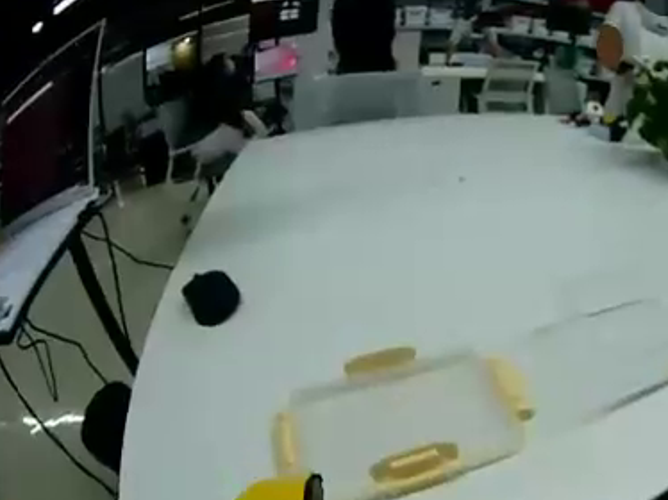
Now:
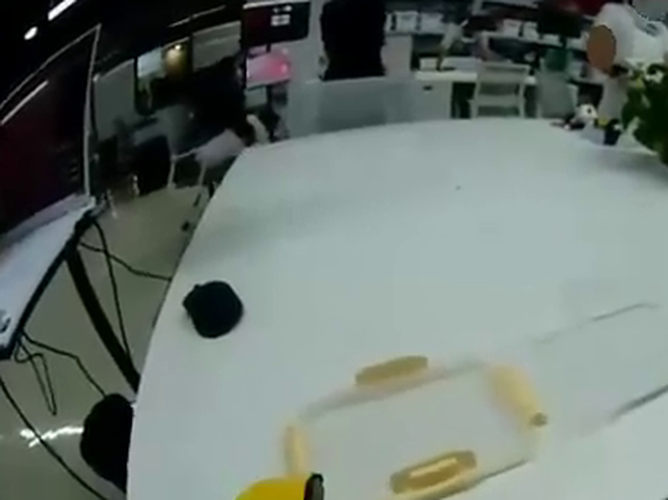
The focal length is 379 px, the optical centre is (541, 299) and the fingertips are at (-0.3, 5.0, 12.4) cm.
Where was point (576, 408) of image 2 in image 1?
[566, 402]
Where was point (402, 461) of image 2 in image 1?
[385, 451]
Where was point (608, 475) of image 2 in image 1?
[596, 470]
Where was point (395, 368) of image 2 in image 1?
[384, 359]
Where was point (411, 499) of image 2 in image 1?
[393, 488]
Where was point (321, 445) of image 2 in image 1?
[309, 433]
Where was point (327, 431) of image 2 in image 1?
[315, 419]
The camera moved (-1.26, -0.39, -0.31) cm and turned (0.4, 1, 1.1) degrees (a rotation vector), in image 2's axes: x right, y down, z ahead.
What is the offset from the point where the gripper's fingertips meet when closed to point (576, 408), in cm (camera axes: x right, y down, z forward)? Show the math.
Match in image 1: (566, 402)
Lens distortion: small
Without the rotation = (566, 402) rotated by (-0.4, -1, -1.1) degrees = (561, 404)
Shift in x = 561 − 576 = -15 px
Pixels from centre = 561 − 541 = 20 px
Depth = (focal length × move right − pixels from centre × move ahead) / shift = (379 × (-1.26) − 20 × (-0.31)) / (-15) = (-477.54 − (-6.2)) / (-15) = -471.34 / (-15) = 31.4 cm
Right of the camera ≈ 2.9 cm
Down from the camera ≈ 9.3 cm
Offset = (right, down, depth) − fingertips = (2.9, 9.3, 31.4) − (-0.3, 5.0, 12.4) = (3.2, 4.3, 19.0) cm
Would closing now pinch that exact spot? no
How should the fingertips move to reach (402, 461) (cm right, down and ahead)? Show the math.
Match in image 1: (385, 451)
Lens distortion: too large to triangulate
Depth by eye ≈ 24.4 cm
Right of the camera ≈ -10.1 cm
Down from the camera ≈ 11.7 cm
Offset = (right, down, depth) − fingertips = (-10.1, 11.7, 24.4) − (-0.3, 5.0, 12.4) = (-9.8, 6.7, 12.0) cm
Would closing now pinch that exact spot? no
